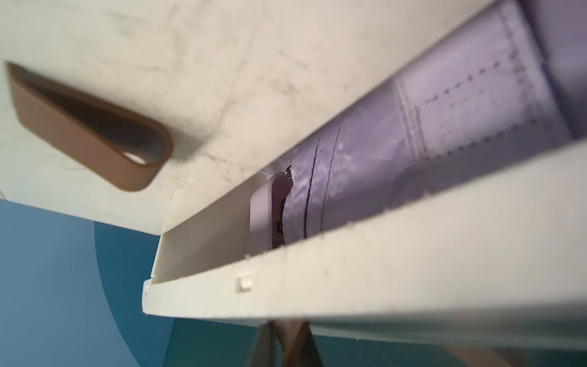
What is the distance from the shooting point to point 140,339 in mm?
609

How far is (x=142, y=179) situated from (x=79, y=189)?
0.236 ft

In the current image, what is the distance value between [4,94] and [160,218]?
0.313 ft

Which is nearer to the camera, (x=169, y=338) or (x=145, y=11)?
(x=145, y=11)

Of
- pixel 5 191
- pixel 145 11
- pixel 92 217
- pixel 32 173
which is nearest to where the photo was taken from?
pixel 145 11

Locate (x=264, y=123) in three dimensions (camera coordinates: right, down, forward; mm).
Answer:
(-7, -13, 74)

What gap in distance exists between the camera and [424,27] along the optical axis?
0.160 feet

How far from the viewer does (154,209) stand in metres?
0.14

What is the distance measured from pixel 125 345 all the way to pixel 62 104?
0.66 meters

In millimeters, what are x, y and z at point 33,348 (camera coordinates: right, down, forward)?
(-441, 259, 517)

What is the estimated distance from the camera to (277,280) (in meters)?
0.08

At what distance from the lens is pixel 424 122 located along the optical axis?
0.07m

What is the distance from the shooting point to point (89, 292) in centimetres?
56.9

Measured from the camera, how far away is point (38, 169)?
112mm

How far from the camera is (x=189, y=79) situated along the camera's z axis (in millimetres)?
62

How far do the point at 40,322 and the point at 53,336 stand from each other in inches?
1.18

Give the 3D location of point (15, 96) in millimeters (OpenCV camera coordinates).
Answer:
(-62, -18, 66)

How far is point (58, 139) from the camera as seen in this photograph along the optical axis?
0.240ft

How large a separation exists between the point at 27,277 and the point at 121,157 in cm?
63.1

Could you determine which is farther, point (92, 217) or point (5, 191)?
point (92, 217)

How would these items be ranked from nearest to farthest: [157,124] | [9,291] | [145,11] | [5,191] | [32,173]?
[145,11], [157,124], [32,173], [5,191], [9,291]

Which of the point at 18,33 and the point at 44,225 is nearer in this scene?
the point at 18,33

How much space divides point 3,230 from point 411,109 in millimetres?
677
